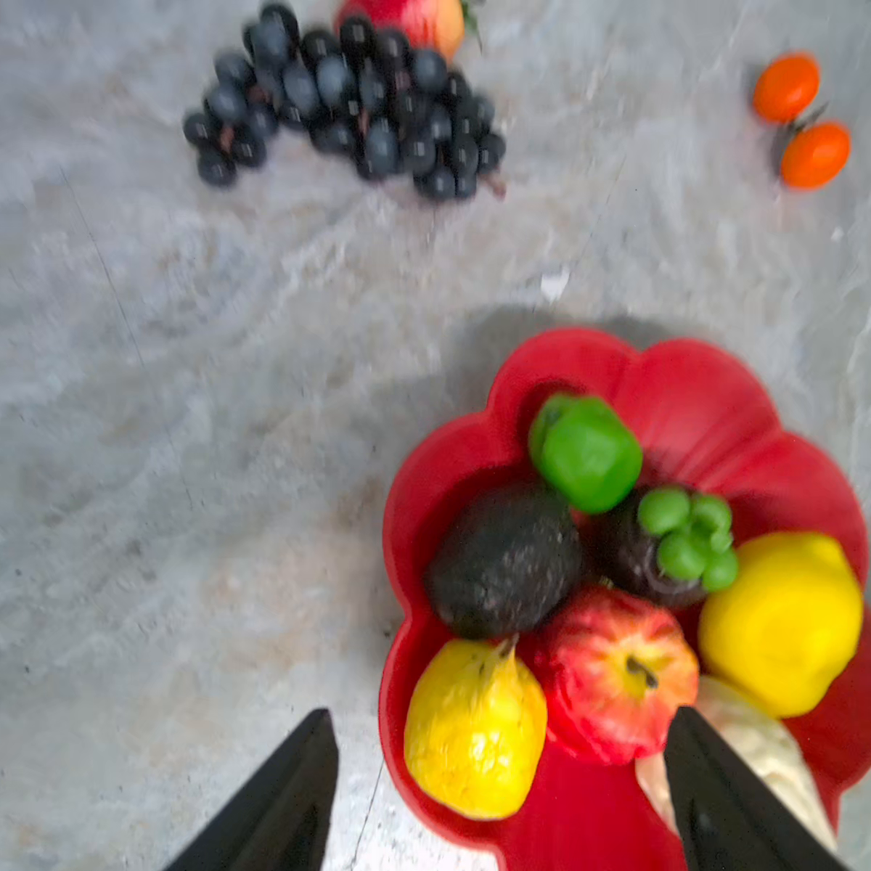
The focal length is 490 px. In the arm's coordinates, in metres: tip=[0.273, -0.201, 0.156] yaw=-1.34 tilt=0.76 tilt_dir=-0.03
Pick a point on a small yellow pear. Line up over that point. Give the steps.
Small yellow pear: pixel (473, 732)
Spot straight below the gripper: (435, 662)
Error right in the image ≈ 0.010 m
Error up in the image ≈ -0.018 m
Image right, in the arm's axes = (cos(yaw), sin(yaw)) = (cos(-1.34), sin(-1.34)) = (0.229, -0.973)
Image up, in the arm's axes = (-sin(yaw), cos(yaw)) = (0.973, 0.229)
Move = error right × image right + error up × image up = 0.010 × (0.229, -0.973) + (-0.018) × (0.973, 0.229) = (-0.015, -0.014) m
New position = tip + move = (0.273, -0.201) + (-0.015, -0.014) = (0.258, -0.215) m
Distance to move = √((-0.015)² + (-0.014)²) = 0.021 m
Already lined up (within 0.02 m)? 0.021 ≥ 0.02, so no
